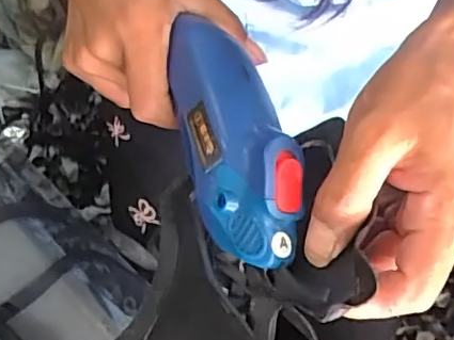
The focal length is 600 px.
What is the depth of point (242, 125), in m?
0.248
